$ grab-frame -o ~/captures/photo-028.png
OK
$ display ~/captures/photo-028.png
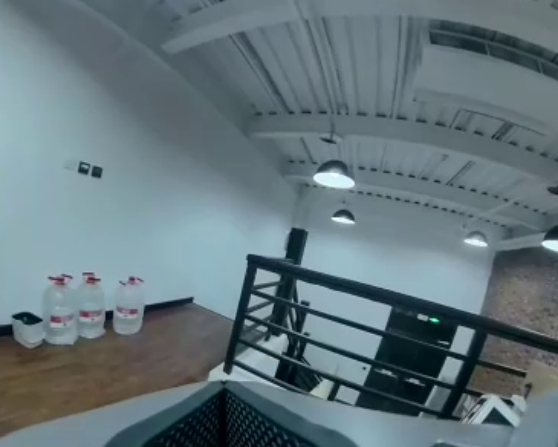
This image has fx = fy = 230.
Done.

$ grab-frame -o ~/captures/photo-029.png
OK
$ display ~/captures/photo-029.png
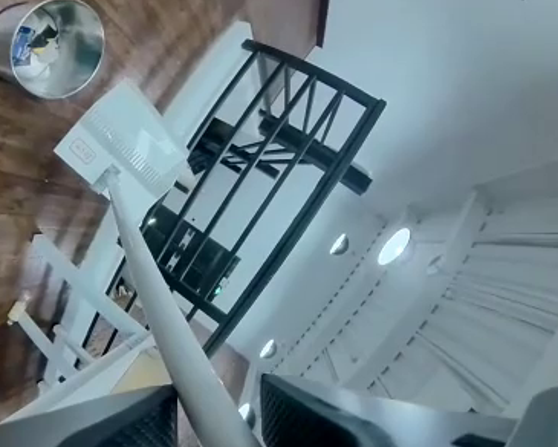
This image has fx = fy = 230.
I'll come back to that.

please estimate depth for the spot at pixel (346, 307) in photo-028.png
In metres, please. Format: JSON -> {"estimate_m": 5.1}
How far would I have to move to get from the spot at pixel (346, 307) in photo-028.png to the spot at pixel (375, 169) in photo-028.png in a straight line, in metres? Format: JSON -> {"estimate_m": 3.0}
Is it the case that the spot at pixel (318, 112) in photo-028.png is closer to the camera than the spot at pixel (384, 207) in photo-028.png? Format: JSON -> {"estimate": true}
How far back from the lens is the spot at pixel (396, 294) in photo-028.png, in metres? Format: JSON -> {"estimate_m": 1.2}
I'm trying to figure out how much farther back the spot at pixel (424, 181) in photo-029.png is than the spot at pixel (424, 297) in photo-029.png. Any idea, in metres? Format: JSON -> {"estimate_m": 0.9}
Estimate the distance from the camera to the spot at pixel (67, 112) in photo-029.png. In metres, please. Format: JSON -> {"estimate_m": 0.6}
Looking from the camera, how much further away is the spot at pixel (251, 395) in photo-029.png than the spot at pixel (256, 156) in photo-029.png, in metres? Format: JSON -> {"estimate_m": 2.8}
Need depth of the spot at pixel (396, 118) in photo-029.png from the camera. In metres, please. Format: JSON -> {"estimate_m": 2.7}
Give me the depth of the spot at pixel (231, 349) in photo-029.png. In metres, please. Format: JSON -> {"estimate_m": 5.1}
